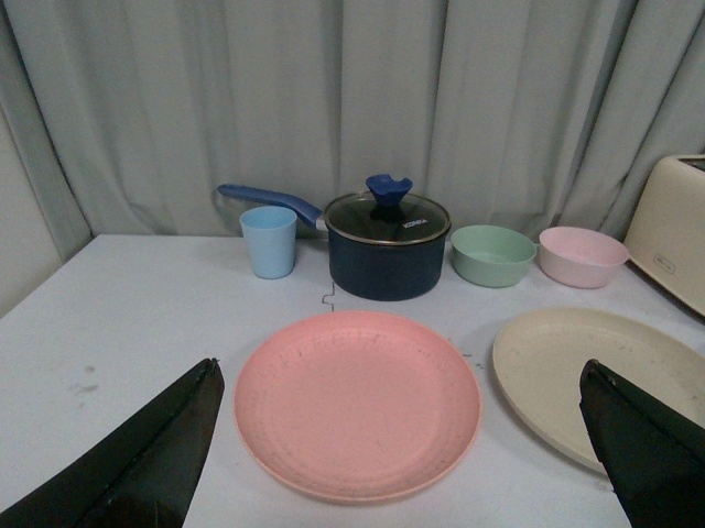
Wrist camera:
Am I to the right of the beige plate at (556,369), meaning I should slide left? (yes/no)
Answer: No.
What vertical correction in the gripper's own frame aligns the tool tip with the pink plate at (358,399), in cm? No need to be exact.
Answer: Shift 26 cm down.
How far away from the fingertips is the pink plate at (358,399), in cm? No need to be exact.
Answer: roughly 34 cm
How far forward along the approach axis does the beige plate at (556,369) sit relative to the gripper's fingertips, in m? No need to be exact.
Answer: About 0.27 m along the axis.
